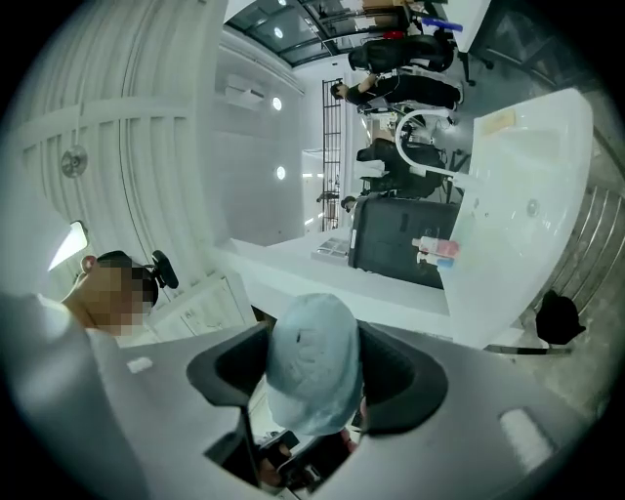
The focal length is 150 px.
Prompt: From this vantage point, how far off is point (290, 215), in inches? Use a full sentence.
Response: Seen from the camera, point (290, 215) lies at a depth of 253.5 in.

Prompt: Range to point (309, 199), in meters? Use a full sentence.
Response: Seen from the camera, point (309, 199) lies at a depth of 6.749 m.

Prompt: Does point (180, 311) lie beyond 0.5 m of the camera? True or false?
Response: True

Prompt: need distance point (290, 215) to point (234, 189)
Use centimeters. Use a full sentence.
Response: From point (290, 215) to point (234, 189) it is 273.3 cm.

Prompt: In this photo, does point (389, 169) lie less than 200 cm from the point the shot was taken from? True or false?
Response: True

